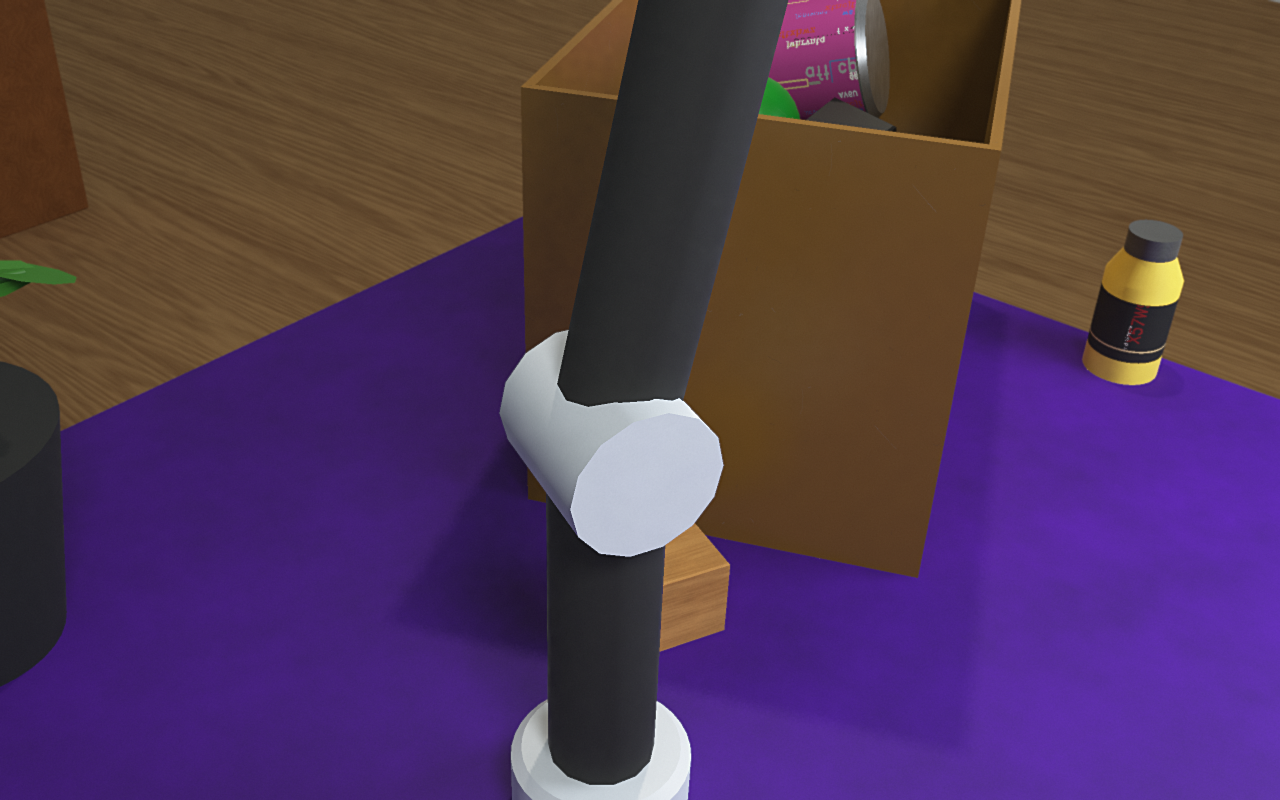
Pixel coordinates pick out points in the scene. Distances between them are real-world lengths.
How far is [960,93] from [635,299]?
1.633 ft

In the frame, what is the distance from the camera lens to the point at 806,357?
1.931 ft

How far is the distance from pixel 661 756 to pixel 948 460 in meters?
0.30

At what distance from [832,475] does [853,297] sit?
9.5cm

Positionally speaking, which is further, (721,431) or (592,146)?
(721,431)

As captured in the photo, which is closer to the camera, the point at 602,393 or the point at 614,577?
the point at 602,393

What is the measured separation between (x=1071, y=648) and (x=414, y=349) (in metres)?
0.41

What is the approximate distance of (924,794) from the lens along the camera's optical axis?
52.5cm

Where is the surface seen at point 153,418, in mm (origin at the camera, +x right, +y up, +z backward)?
(-270, -10, -728)

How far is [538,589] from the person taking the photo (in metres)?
0.62

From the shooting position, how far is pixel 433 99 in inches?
141.69

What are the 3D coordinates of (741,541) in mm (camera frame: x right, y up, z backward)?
(51, -70, -654)

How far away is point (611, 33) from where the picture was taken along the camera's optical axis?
0.66 metres

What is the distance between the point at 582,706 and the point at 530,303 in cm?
21.9

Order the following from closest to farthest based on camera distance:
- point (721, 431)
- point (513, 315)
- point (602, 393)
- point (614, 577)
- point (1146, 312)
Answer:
1. point (602, 393)
2. point (614, 577)
3. point (721, 431)
4. point (1146, 312)
5. point (513, 315)

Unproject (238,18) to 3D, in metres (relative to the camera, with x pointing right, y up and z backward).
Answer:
(-1.264, 1.201, -4.136)

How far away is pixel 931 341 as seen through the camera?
0.57 m

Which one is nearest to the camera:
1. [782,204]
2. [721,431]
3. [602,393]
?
[602,393]

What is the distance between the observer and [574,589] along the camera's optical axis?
0.43m

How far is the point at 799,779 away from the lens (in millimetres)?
529

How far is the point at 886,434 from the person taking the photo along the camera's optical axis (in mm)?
598

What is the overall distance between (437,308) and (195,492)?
22.2 cm

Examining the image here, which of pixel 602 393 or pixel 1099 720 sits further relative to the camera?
pixel 1099 720
